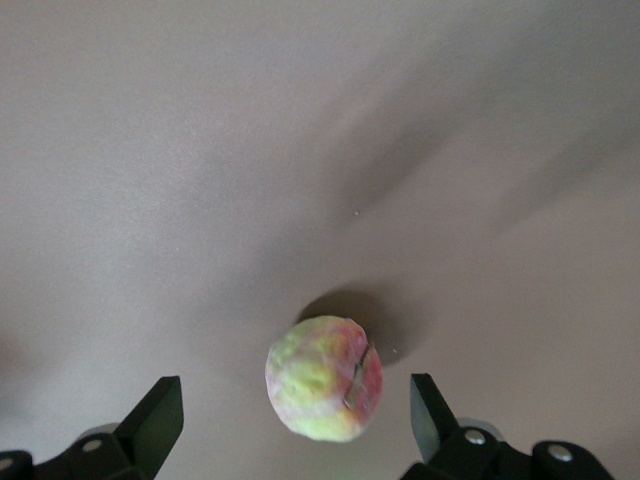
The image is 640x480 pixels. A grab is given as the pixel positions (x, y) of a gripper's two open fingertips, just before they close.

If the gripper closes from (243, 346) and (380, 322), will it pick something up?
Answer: No

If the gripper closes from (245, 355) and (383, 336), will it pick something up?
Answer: No

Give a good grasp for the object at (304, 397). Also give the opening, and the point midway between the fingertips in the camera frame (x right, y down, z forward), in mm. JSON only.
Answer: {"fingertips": [[263, 392], [388, 360]], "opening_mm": 87, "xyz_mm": [0, 86, 244]}

